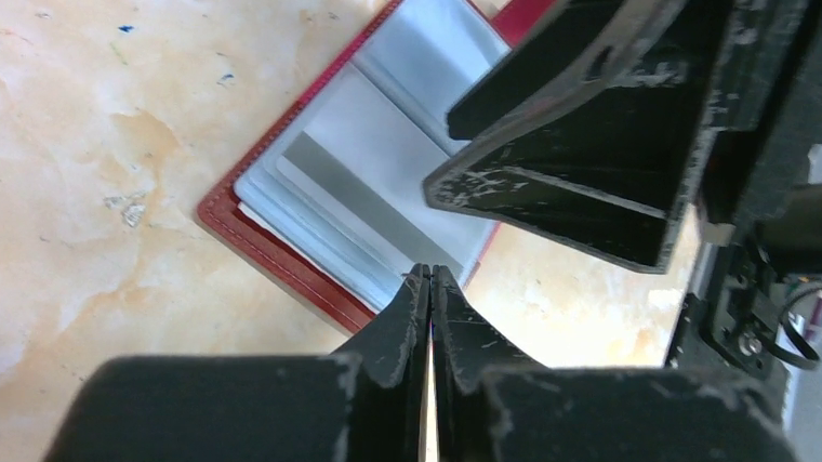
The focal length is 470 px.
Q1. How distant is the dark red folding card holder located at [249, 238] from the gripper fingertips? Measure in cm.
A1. about 6.9 centimeters

